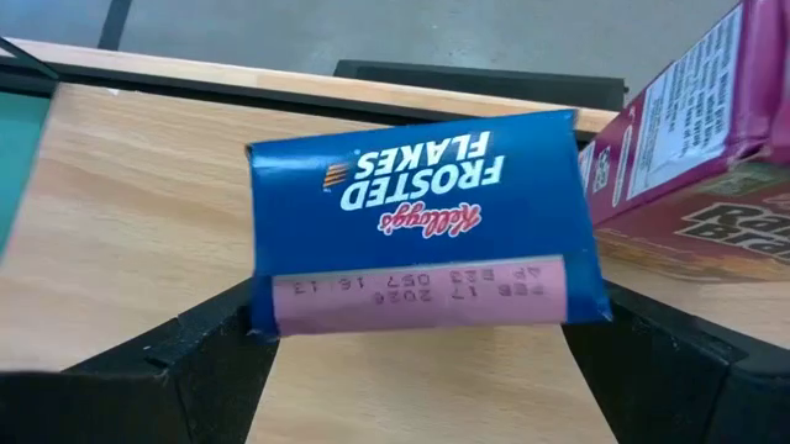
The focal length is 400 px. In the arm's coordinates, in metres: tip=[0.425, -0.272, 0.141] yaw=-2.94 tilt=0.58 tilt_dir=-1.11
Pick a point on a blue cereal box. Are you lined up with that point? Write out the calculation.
Blue cereal box: at (414, 211)
Going straight down, the gripper lands at: (430, 291)
Error right in the picture: about 0.000 m
Error up in the picture: about 0.013 m
Picture right, in the arm's axes = (cos(yaw), sin(yaw)) = (cos(-2.94), sin(-2.94)) = (-0.980, -0.200)
Picture up, in the arm's axes = (-sin(yaw), cos(yaw)) = (0.200, -0.980)
Move = error right * picture right + error up * picture up = 0.000 * (-0.980, -0.200) + 0.013 * (0.200, -0.980) = (0.003, -0.013) m
Goal = tip + move = (0.425, -0.272) + (0.003, -0.013) = (0.428, -0.285) m
Distance to move = sqrt(0.003^2 + (-0.013)^2) = 0.013 m
Lined up (within 0.02 m)? 0.013 < 0.02, so yes
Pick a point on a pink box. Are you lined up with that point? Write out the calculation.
Pink box: at (704, 136)
Going straight down, the gripper lands at: (430, 291)
Error right in the picture: about 0.063 m
Error up in the picture: about 0.033 m
Picture right, in the arm's axes = (cos(yaw), sin(yaw)) = (cos(-2.94), sin(-2.94)) = (-0.980, -0.200)
Picture up, in the arm's axes = (-sin(yaw), cos(yaw)) = (0.200, -0.980)
Move = error right * picture right + error up * picture up = 0.063 * (-0.980, -0.200) + 0.033 * (0.200, -0.980) = (-0.055, -0.045) m
Goal = tip + move = (0.425, -0.272) + (-0.055, -0.045) = (0.370, -0.317) m
Distance to move = sqrt((-0.055)^2 + (-0.045)^2) = 0.071 m
Lined up (within 0.02 m)? 0.071 >= 0.02, so no
